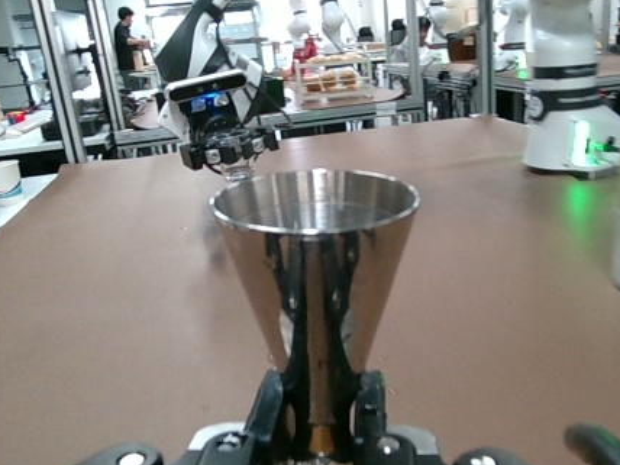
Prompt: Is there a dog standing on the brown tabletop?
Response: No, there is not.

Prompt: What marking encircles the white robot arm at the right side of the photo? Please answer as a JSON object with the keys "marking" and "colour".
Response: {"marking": "bands", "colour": "black"}

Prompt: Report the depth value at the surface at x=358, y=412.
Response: 13.9 cm

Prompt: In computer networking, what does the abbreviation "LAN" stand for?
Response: Local area network.

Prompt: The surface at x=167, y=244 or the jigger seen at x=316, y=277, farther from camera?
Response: the surface at x=167, y=244

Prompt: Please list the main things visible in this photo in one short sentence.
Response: The photo shows a shiny metal cup held by a gripper, a brown tabletop, robot arms, metal frames and people in the background.

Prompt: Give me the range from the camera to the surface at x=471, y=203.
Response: 87.4 cm

